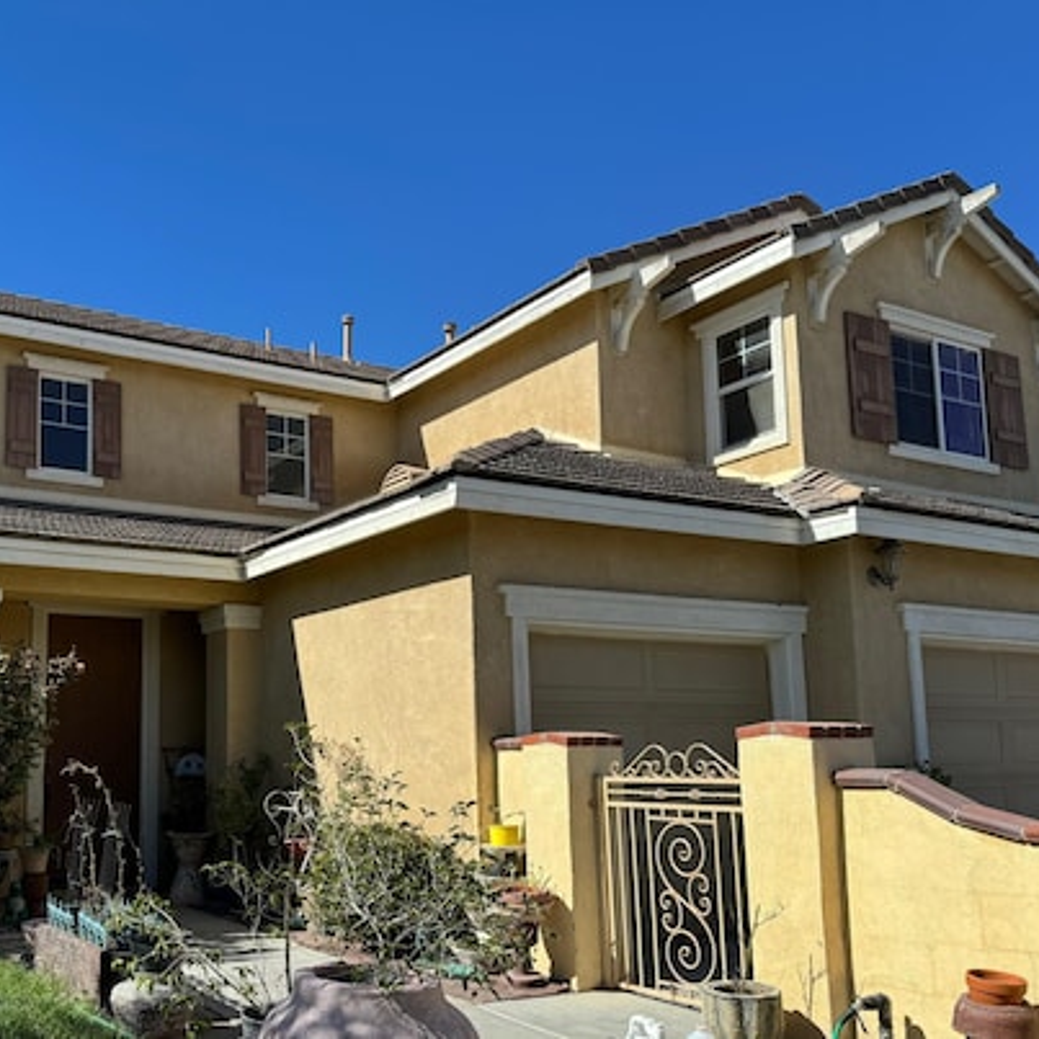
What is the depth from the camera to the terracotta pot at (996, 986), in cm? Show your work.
Edge pixels: (965, 984), (1028, 988)
Real span parallel to the image plane ≈ 30.2 cm
Span in the image = √((1028 - 965)² + (988 - 984)²) = 63 px
Focal length ≈ 1160 px
Distance from the camera = focal length × real span / span in the image = 1160 × 30.2 / 63 = 556.1 cm
